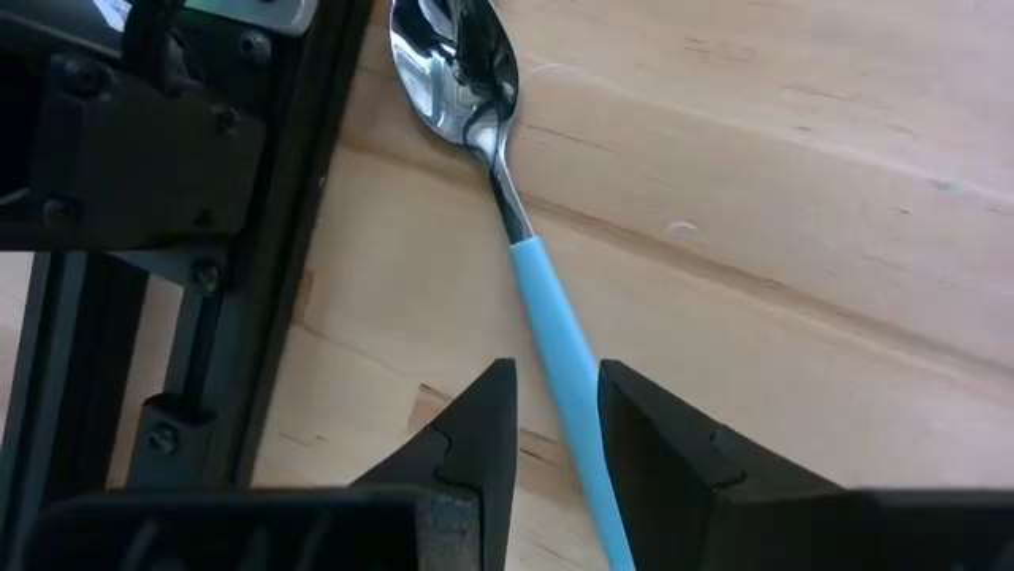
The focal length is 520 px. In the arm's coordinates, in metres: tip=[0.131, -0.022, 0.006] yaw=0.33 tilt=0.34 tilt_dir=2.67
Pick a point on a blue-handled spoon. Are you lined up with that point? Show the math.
Blue-handled spoon: pixel (545, 310)
Going straight down, the gripper lands at: (568, 361)
Error right in the image ≈ -0.006 m
Error up in the image ≈ 0.013 m
Image right, in the arm's axes = (cos(yaw), sin(yaw)) = (cos(0.33), sin(0.33)) = (0.946, 0.324)
Image up, in the arm's axes = (-sin(yaw), cos(yaw)) = (-0.324, 0.946)
Move = error right × image right + error up × image up = -0.006 × (0.946, 0.324) + 0.013 × (-0.324, 0.946) = (-0.010, 0.010) m
New position = tip + move = (0.131, -0.022) + (-0.010, 0.010) = (0.121, -0.012) m
Distance to move = √((-0.010)² + 0.010²) = 0.014 m
Lined up (within 0.02 m)? 0.014 < 0.02, so yes
